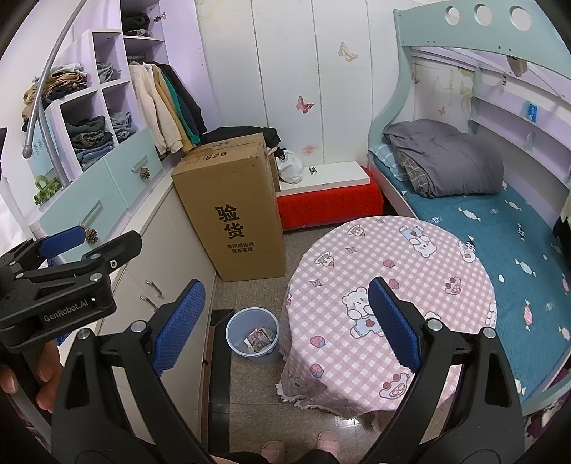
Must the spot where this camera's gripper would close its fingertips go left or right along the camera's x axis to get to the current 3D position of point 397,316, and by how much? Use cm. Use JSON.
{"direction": "right", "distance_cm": 4.6}

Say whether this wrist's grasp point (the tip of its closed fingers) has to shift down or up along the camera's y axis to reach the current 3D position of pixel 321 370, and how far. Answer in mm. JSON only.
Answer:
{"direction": "down", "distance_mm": 252}

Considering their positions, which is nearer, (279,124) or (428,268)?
(428,268)

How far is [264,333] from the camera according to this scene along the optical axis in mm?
1012

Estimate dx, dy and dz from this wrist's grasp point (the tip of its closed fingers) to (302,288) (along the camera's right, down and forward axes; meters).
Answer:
(0.036, 0.128, 0.381)

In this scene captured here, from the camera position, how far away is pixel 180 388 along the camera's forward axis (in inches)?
25.53

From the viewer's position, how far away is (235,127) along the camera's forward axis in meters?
1.391

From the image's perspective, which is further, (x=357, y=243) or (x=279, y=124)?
(x=279, y=124)

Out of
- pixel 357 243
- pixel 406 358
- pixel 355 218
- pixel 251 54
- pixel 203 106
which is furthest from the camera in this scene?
pixel 355 218

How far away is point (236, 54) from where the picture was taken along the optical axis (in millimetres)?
1125

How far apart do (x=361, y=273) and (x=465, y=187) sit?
3.668 feet

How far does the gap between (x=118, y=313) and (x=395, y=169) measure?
1.663m

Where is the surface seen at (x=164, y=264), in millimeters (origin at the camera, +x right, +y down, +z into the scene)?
(-513, 188, 809)

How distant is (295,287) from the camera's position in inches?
20.24

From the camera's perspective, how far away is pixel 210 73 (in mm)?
1183

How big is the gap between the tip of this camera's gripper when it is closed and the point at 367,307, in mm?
393

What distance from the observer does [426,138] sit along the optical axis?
1219mm

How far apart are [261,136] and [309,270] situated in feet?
2.627

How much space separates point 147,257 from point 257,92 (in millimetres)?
1226

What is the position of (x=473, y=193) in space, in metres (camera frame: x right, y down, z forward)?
(1.266, -0.177, 1.085)

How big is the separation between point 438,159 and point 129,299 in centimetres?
161.5

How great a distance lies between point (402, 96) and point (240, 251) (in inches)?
62.85

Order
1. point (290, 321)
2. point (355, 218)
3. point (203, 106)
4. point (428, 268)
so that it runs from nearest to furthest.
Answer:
point (290, 321) → point (428, 268) → point (203, 106) → point (355, 218)

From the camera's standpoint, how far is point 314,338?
40.4 cm

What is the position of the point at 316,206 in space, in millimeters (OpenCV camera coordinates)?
(197, -89, 1497)

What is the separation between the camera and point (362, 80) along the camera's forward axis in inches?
50.31

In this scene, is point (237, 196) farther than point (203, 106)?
No
